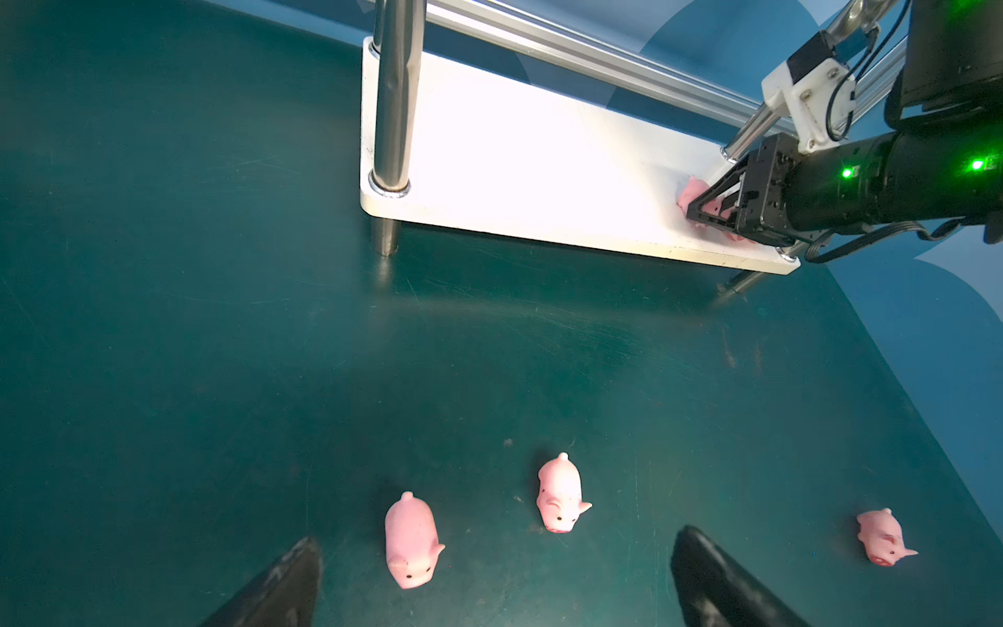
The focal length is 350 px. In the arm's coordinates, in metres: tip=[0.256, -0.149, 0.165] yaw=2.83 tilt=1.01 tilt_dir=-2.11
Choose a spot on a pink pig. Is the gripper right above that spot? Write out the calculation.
Pink pig: at (412, 536)
Where the gripper would land: (413, 551)
Gap right in the image ≈ -0.001 m
Gap up in the image ≈ 0.007 m
Image right, in the arm's axes = (cos(yaw), sin(yaw)) = (cos(2.83), sin(2.83)) = (-0.952, 0.307)
Image up, in the arm's axes = (-sin(yaw), cos(yaw)) = (-0.307, -0.952)
Move = gap right × image right + gap up × image up = -0.001 × (-0.952, 0.307) + 0.007 × (-0.307, -0.952) = (-0.001, -0.007) m
Target = tip + move = (0.256, -0.149) + (-0.001, -0.007) = (0.255, -0.156) m
Distance to move = √((-0.001)² + (-0.007)²) = 0.007 m
Lined up (within 0.02 m)? 0.007 < 0.02, so yes
